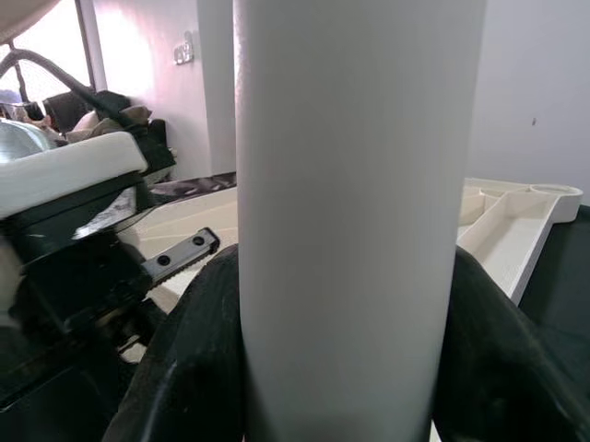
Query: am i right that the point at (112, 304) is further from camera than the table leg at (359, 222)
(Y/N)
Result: Y
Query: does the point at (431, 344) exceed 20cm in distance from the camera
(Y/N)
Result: N
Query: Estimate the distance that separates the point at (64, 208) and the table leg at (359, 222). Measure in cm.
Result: 9.3cm
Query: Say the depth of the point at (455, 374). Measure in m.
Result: 0.061m
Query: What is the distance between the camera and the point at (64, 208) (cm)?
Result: 10.7cm
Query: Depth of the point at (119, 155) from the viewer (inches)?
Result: 4.6in
